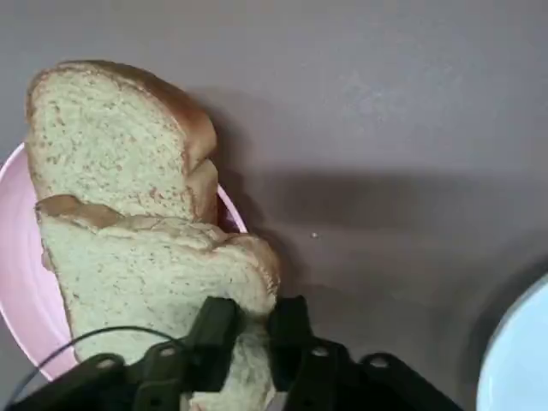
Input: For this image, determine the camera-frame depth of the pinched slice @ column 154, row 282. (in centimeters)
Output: Its depth is about 15.7 cm.
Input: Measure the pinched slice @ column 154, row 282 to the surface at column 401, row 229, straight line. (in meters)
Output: It comes to 0.129 m.
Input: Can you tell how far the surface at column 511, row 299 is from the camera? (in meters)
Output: 0.171 m or so.
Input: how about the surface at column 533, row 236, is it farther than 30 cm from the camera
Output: no
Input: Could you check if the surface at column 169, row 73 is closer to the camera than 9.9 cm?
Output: no
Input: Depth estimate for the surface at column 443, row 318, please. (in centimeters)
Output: About 18.2 cm.
